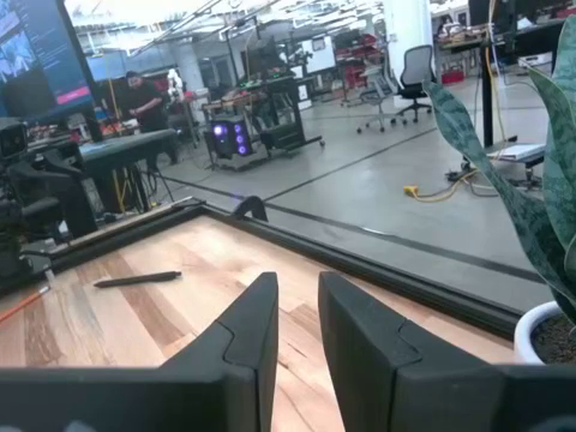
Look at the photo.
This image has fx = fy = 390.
[request] Let me know the depth of the surface at 249,91. In meters, please. Answer in a sentence.
[reply] From the lens, the surface at 249,91 is about 4.6m away.
[request] Estimate depth: the surface at 321,391. In meters, please. Answer in a sentence.
[reply] The image puts the surface at 321,391 at a depth of 0.3m.
[request] Measure the surface at 249,91 to the surface at 297,153, straight line. In meters, please. Answer in a sentence.
[reply] A string stretched from the surface at 249,91 to the surface at 297,153 would measure 1.0m.
[request] What's the 3D distance the surface at 321,391 to the surface at 358,130 (meters)? Answer in a sentence.
[reply] The Euclidean distance from the surface at 321,391 to the surface at 358,130 measures 5.4m.
[request] Is the surface at 297,153 further back in the scene than the surface at 460,107?
[reply] yes
